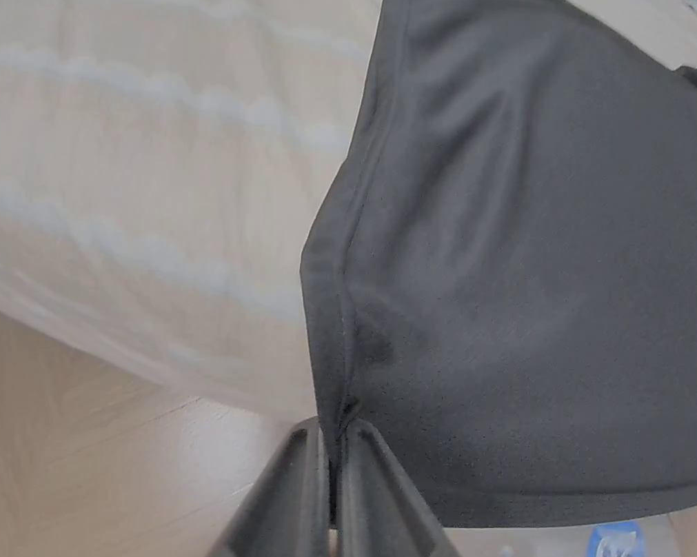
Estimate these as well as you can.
Of the two, the point at (x=59, y=495) and the point at (x=108, y=265), the one nearest the camera is the point at (x=108, y=265).
The 3D distance between the point at (x=544, y=411) and the point at (x=135, y=211) comes to 7.5 inches.
In camera coordinates, the point at (x=135, y=211) has a depth of 5.0 inches.
